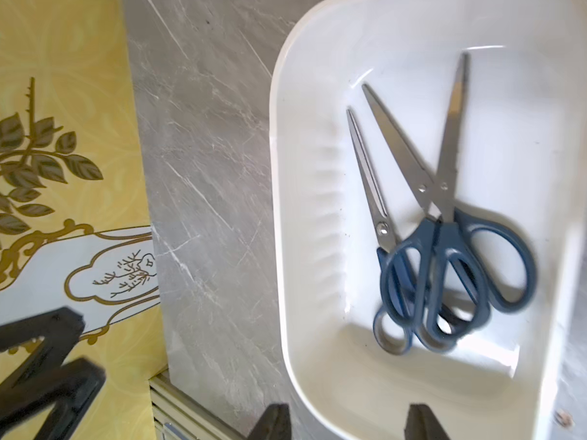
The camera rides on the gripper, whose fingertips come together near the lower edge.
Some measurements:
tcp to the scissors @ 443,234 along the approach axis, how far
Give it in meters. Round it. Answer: 0.12 m.
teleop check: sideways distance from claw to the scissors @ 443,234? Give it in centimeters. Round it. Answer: 6 cm to the right, more or less.
